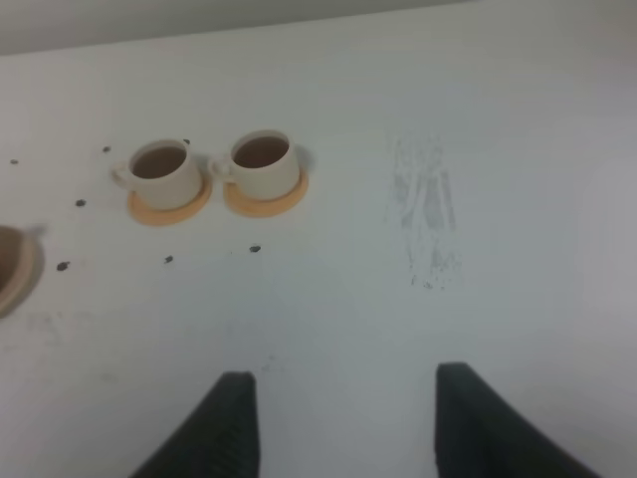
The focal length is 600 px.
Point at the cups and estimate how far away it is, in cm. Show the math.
Location: (158, 171)
Edges: (132, 190), (194, 161)
Size in the image = √((194 − 132)² + (190 − 161)²) = 68 px
True size ≈ 5.6 cm
Depth = focal length × true size / size in the image = 600 × 5.6 / 68 = 49.4 cm
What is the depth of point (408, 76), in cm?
60.3
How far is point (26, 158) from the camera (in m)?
0.601
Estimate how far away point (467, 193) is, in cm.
48.6
